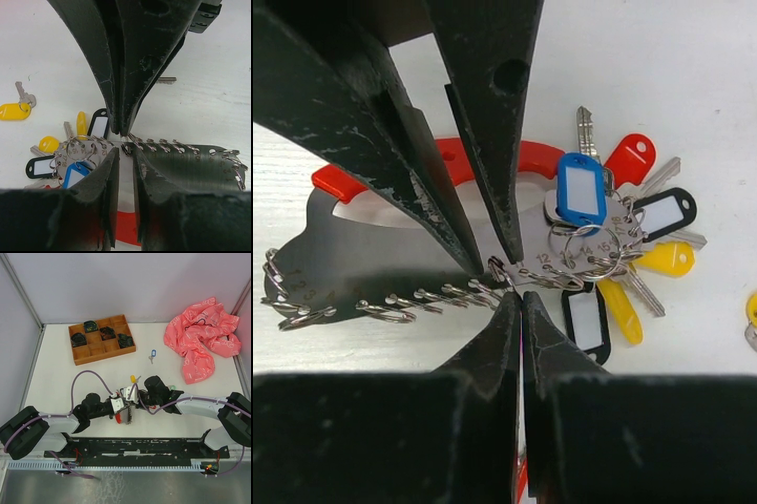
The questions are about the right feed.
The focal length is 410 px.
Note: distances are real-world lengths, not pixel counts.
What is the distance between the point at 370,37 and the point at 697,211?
0.187m

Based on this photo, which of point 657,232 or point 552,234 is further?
point 657,232

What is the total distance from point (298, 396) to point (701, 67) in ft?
0.861

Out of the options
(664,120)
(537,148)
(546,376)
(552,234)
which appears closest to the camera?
(546,376)

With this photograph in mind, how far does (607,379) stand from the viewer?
0.033 m

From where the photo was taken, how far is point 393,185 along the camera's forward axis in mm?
100

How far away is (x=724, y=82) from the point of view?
230 millimetres

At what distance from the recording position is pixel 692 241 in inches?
8.53

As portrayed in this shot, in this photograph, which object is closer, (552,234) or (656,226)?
(552,234)

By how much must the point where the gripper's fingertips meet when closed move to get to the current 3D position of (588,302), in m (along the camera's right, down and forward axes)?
(0.035, 0.008, 0.053)

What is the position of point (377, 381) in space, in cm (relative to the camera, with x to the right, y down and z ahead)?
(-1.0, 1.1, 3.4)

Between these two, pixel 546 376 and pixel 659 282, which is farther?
pixel 659 282

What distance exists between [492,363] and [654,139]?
0.184m

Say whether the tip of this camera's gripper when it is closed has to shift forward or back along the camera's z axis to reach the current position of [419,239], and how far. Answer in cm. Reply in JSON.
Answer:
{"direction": "forward", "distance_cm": 2.7}

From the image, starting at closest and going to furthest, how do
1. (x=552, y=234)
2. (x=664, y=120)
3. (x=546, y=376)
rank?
(x=546, y=376), (x=552, y=234), (x=664, y=120)

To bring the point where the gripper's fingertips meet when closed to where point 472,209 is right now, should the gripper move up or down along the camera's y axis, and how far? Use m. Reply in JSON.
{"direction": "up", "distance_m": 0.038}

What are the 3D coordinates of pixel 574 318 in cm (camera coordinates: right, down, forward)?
(3.5, 3.3, 20.4)

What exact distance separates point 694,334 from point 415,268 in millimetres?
151

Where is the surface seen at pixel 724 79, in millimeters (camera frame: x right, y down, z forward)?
(127, -101, 230)

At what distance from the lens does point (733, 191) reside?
0.740 feet

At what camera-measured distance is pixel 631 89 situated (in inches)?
8.72

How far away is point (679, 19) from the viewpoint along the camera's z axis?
0.229m

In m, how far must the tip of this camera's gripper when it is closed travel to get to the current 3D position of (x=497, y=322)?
0.040

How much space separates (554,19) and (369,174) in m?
0.174

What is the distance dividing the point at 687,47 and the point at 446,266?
18.7 cm

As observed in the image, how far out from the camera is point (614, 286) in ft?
0.679

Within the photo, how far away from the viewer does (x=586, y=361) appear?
0.084 metres
